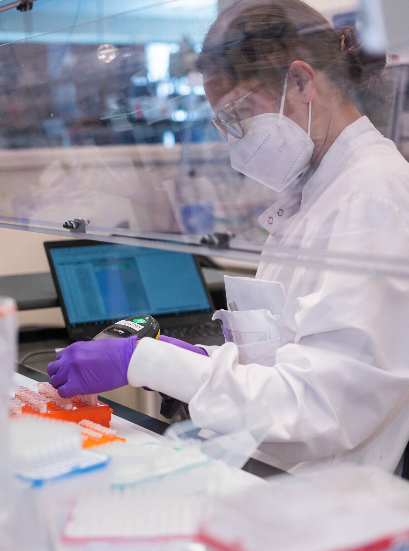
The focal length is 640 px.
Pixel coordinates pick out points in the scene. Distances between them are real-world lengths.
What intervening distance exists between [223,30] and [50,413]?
856 millimetres

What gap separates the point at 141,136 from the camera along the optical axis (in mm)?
1643

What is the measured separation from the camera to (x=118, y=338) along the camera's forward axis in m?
1.28

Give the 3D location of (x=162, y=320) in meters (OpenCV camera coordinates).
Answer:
(-0.14, 0.16, 2.19)

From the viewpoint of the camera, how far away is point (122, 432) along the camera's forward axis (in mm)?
1177

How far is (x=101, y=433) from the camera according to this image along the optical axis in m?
1.04

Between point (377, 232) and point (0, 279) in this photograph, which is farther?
point (0, 279)

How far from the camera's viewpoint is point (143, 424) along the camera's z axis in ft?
4.11

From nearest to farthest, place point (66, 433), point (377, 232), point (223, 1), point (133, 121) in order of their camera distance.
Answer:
point (66, 433) < point (377, 232) < point (223, 1) < point (133, 121)

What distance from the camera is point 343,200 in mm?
1223

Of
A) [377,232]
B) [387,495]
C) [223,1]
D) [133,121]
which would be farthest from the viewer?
[133,121]

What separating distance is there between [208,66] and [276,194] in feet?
1.06

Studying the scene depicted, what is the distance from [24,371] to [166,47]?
2.87ft

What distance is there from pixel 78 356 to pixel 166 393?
18cm

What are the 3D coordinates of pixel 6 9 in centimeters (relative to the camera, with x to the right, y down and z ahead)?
(-45, -61, 143)

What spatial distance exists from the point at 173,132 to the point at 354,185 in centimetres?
57

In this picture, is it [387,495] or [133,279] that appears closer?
[387,495]

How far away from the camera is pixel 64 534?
0.69m

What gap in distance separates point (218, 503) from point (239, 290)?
0.82m

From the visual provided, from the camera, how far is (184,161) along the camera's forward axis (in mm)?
1520

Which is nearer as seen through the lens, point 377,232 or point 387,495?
point 387,495

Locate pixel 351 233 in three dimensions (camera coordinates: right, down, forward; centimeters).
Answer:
(27, -8, 116)

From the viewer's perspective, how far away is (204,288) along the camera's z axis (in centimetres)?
230
